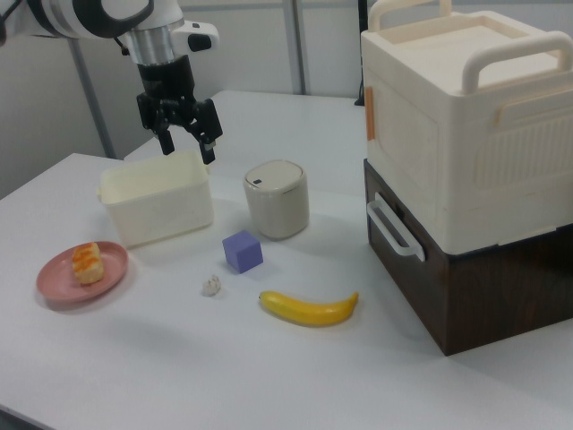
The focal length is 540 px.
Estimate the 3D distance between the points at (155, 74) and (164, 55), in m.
0.035
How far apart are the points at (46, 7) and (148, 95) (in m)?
0.183
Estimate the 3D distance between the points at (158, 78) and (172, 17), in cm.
8.7
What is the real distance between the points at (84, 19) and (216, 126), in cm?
24.3
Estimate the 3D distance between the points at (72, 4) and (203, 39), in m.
0.186
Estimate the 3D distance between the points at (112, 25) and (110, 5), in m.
0.024
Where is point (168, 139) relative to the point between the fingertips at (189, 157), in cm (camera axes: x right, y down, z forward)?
-3.7, -3.1, 1.3
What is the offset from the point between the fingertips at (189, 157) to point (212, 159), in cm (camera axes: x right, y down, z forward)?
4.2, 0.8, -3.2
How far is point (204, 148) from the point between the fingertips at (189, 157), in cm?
5.6
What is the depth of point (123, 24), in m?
0.677
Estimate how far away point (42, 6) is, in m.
0.673
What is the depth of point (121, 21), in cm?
67.1
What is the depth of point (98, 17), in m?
0.652
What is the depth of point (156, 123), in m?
0.864
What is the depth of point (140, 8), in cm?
68.5
